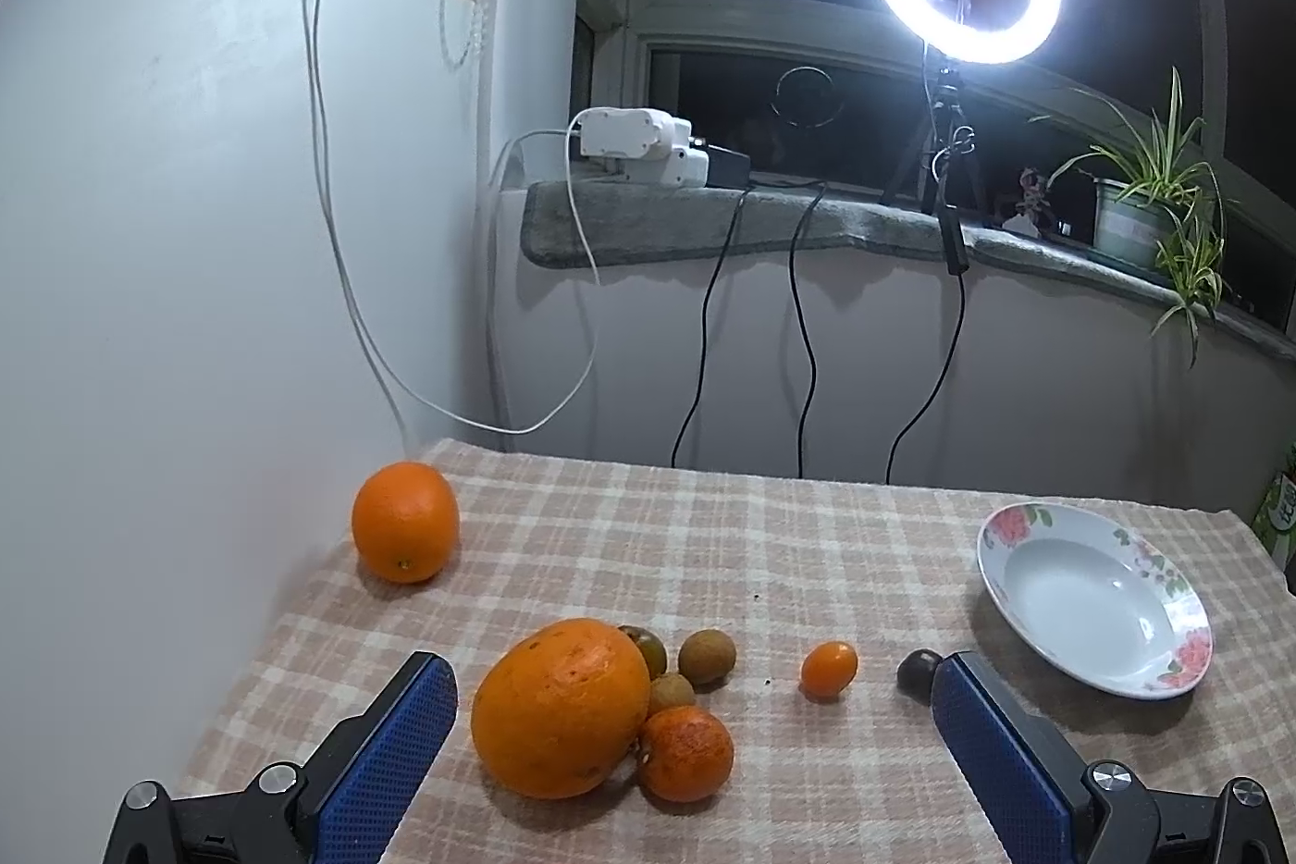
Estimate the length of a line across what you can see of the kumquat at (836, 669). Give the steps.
True size ≈ 2.6 cm
Opposite edges: (800, 669), (857, 669)
Apparent size = 857 − 800 = 57 px
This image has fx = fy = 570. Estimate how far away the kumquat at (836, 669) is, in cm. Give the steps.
Depth = focal length × true size / apparent size = 570 × 2.6 / 57 = 26.0 cm
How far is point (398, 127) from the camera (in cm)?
31.1
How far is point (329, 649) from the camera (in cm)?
24.8
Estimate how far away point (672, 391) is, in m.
0.589
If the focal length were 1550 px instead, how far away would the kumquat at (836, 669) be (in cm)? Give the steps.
Depth = focal length × true size / apparent size = 1550 × 2.6 / 57 = 70.7 cm
